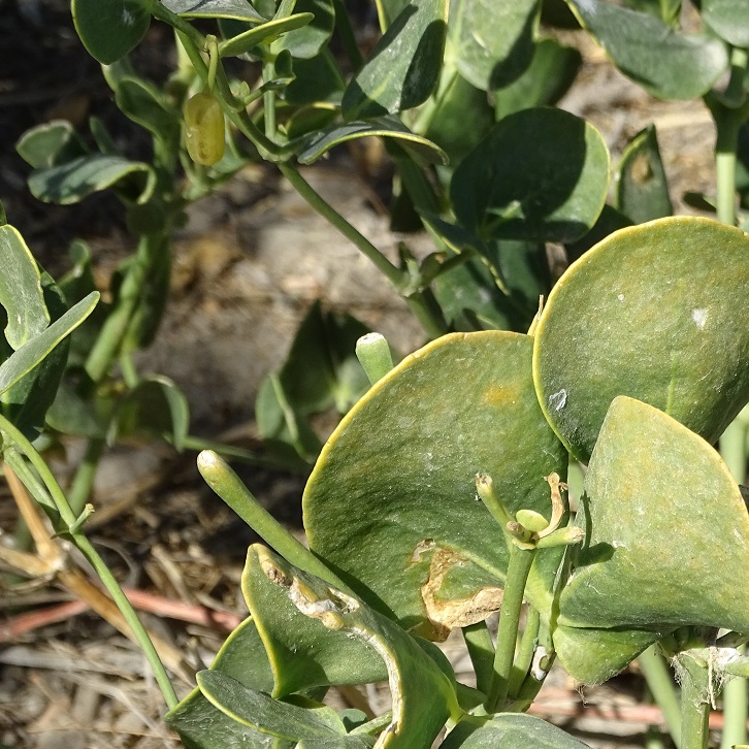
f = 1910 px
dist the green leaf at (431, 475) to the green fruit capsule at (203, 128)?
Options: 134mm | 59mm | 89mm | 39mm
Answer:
89mm
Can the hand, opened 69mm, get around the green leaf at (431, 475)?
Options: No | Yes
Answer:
Yes
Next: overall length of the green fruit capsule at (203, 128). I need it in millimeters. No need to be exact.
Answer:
13mm
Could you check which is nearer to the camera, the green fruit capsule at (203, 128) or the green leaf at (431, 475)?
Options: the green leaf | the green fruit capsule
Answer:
the green leaf
